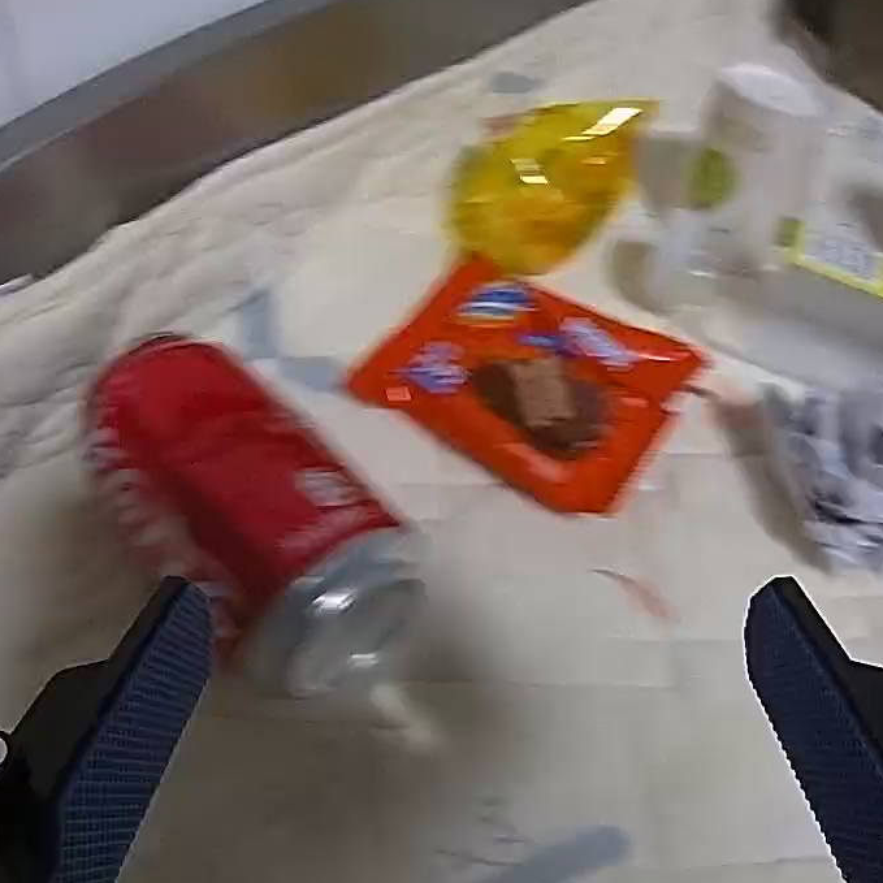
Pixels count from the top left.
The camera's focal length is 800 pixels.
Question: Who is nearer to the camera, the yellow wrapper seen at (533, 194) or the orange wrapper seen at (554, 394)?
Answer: the orange wrapper

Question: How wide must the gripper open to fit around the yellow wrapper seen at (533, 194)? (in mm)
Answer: 64mm

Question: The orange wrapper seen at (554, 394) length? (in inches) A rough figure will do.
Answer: 4in

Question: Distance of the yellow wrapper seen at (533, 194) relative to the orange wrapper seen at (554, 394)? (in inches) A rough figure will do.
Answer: 4in

